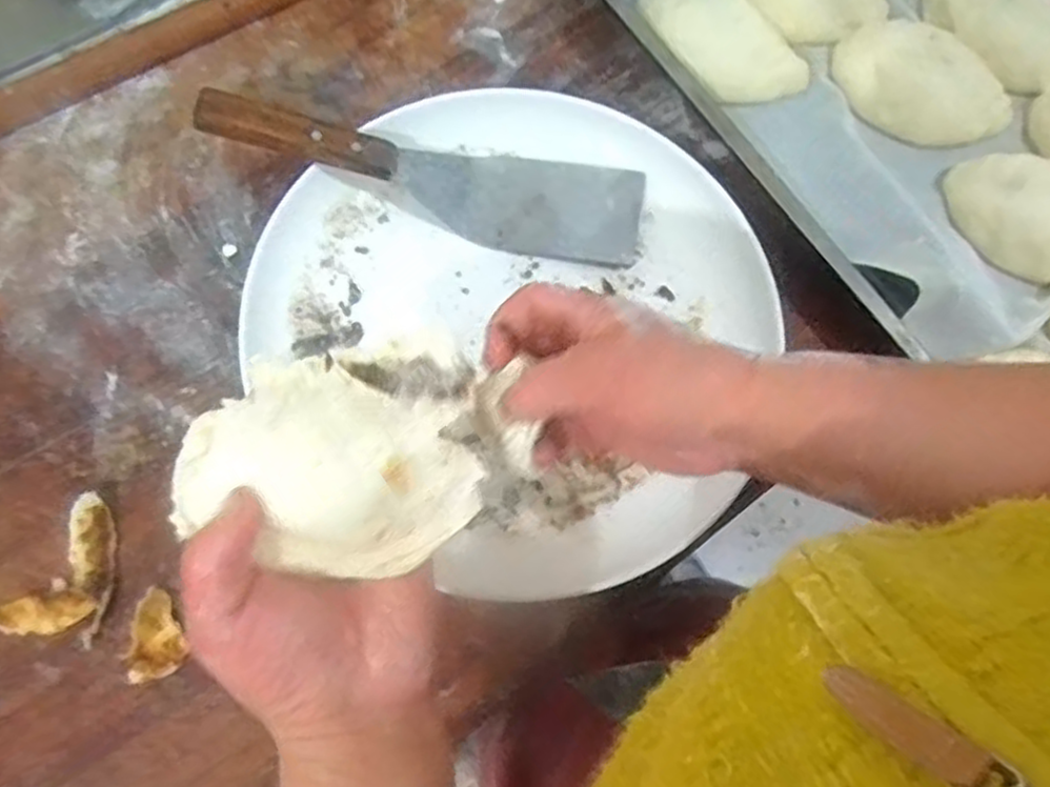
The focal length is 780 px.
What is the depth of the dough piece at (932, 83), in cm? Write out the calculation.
Edge pixels: (837, 84), (1002, 84)
Actual size across the line of sight ≈ 12.3 cm
Size in pixels = 1002 - 837 = 165 px
Depth = focal length · actual size / size in pixels = 780 · 12.3 / 165 = 58.1 cm
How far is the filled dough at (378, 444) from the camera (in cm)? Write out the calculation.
Edge pixels: (171, 474), (536, 474)
Actual size across the line of sight ≈ 14.8 cm
Size in pixels = 536 - 171 = 365 px
Depth = focal length · actual size / size in pixels = 780 · 14.8 / 365 = 31.6 cm
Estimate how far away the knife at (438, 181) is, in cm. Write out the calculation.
Edge pixels: (194, 127), (640, 212)
Actual size across the line of sight ≈ 30.3 cm
Size in pixels = √((640 - 194)² + (212 - 127)²) = 454 px
Depth = focal length · actual size / size in pixels = 780 · 30.3 / 454 = 52.1 cm
